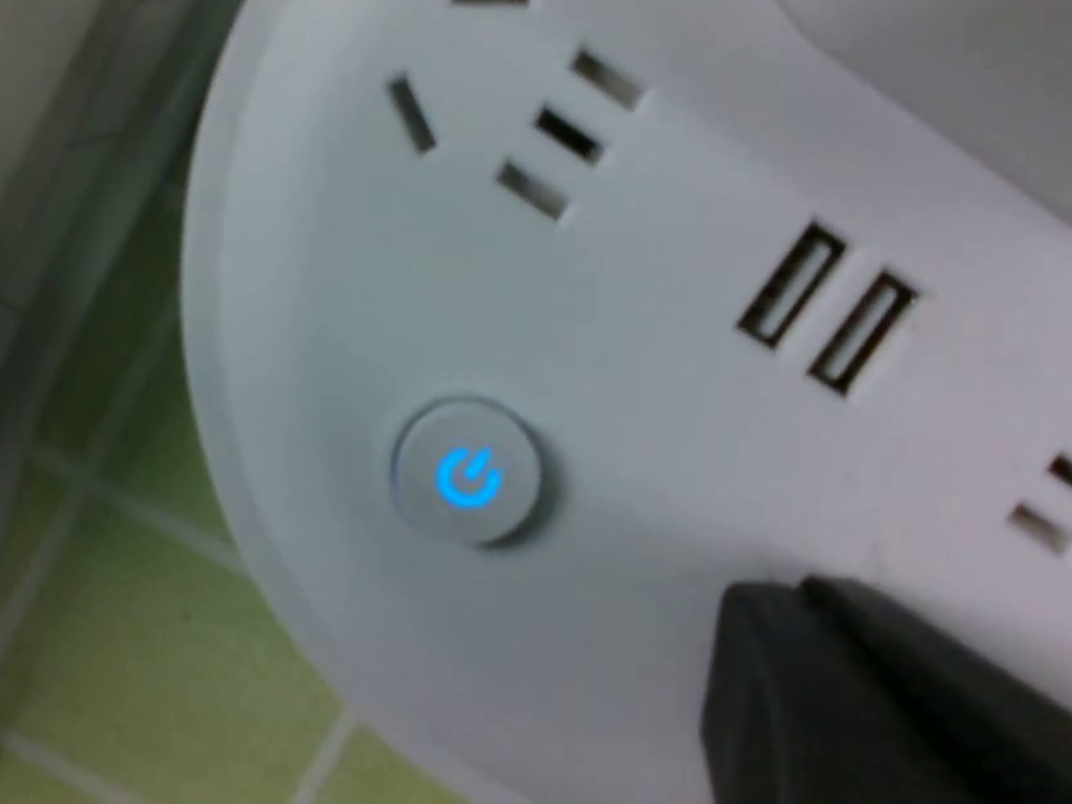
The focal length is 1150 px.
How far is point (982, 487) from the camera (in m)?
0.12
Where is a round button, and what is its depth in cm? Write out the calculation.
Location: (467, 470)
Endpoints: (393, 470), (539, 470)
Span in the image = 539 - 393 = 146 px
Physical span ~ 1.5 cm
Depth = focal length * physical span / span in the image = 1150 * 1.5 / 146 = 11.8 cm
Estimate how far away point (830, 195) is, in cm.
11.5
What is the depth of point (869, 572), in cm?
12.1
